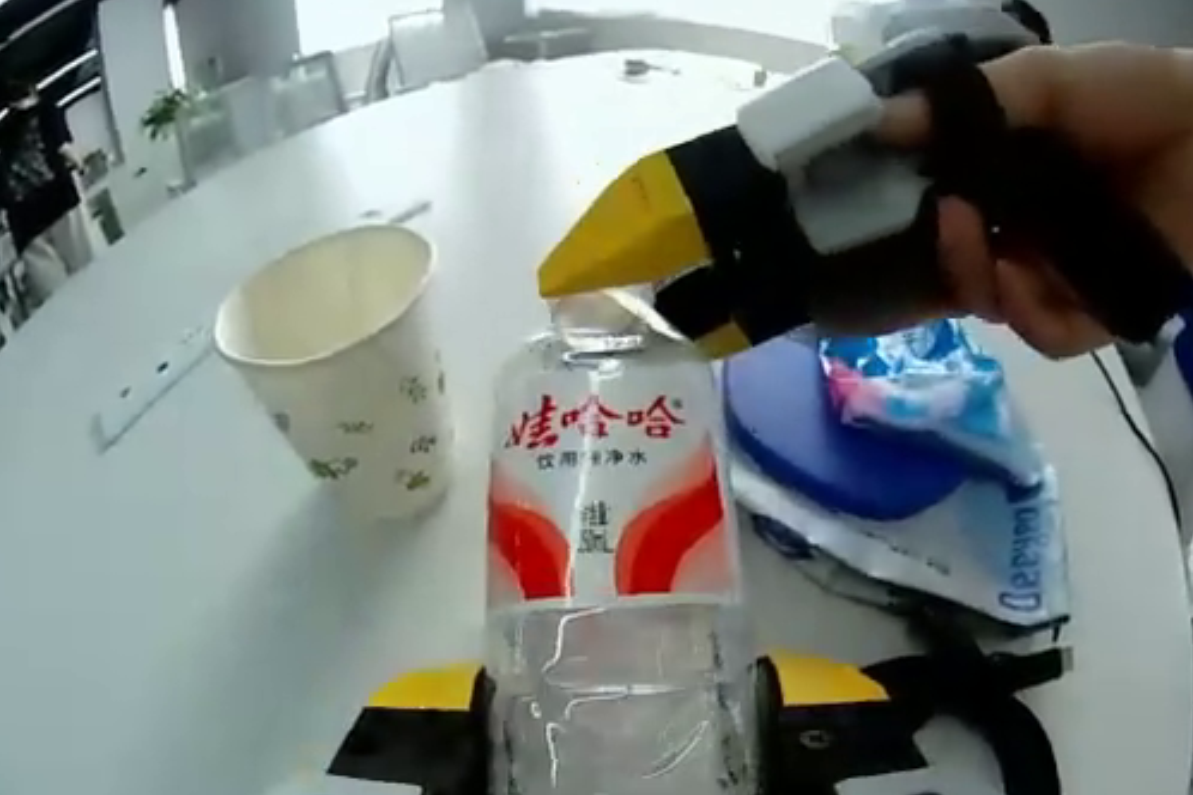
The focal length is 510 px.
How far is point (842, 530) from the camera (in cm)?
14.9
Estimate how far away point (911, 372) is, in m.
0.15
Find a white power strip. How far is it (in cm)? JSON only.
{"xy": [190, 350], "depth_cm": 23.1}
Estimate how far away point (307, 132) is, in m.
0.63
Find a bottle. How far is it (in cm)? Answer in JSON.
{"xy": [616, 630], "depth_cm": 8.8}
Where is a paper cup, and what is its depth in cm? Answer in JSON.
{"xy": [324, 331], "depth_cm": 14.8}
